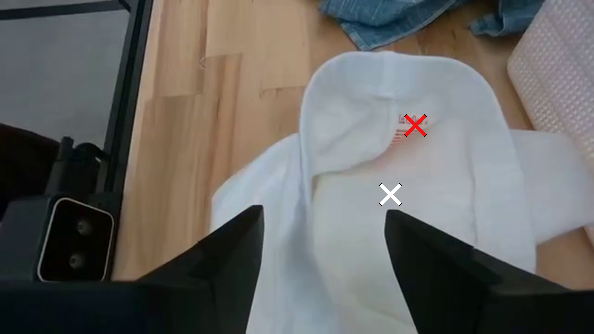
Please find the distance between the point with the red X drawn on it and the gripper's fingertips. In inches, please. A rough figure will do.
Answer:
4 inches
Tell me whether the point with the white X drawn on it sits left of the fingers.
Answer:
no
